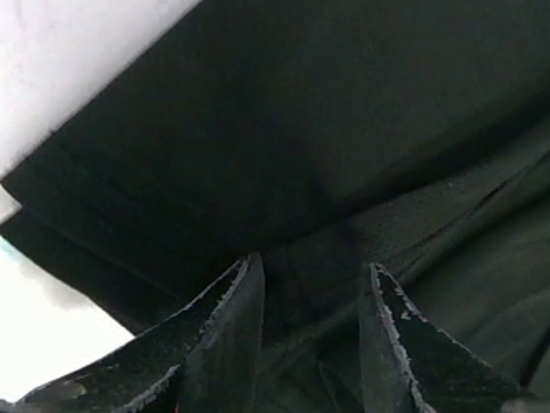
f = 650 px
**Question:** Check if the spot at (496,238) is closer to camera than the black shirt near (502,45).
**Answer:** no

**Question:** How far is the spot at (290,133) from me, looking through this camera in metres?
**Answer:** approx. 0.149 meters

**Question:** Which is closer: the spot at (376,181), the spot at (231,284)?
**Answer:** the spot at (231,284)

**Question:** The spot at (90,216) nearer to the lens than the spot at (535,213)?
**Answer:** yes

**Question:** For the log: distance between the black shirt near (502,45) and the spot at (496,238) in metres?
**Answer:** approx. 0.056 meters

**Question:** Tell me the distance from the viewpoint to the spot at (259,52). (Unit: metres)
**Answer:** approx. 0.138 meters

**Question:** how far the spot at (231,284) from the spot at (535,213)
(Unit: metres)
**Answer:** approx. 0.104 meters

